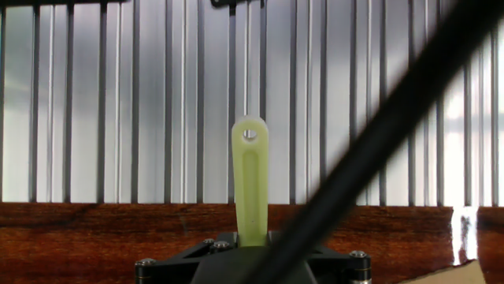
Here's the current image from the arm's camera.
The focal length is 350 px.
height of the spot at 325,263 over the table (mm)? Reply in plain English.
Relative to the table, the height of the spot at 325,263 is 319 millimeters.

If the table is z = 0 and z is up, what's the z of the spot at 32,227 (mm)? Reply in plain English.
Relative to the table, the height of the spot at 32,227 is 0 millimeters.

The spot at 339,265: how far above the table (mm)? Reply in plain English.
Measured up from the table, the spot at 339,265 is at 321 millimeters.

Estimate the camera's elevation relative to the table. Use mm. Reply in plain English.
The lens's height over the table is 453 millimeters.

